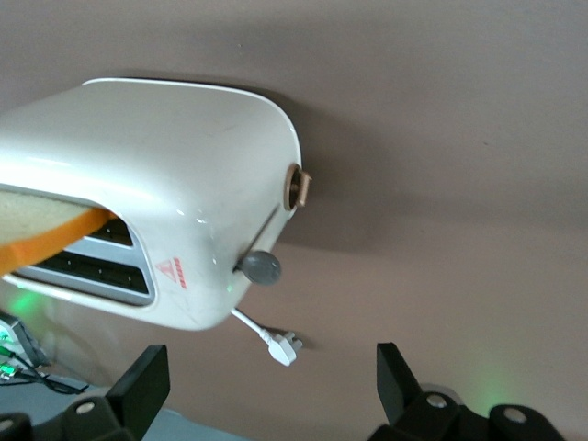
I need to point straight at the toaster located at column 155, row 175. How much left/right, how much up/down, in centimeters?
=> 6.6 centimeters to the left and 7.3 centimeters up
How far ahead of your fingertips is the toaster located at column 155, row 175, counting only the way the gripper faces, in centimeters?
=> 4.1 centimeters
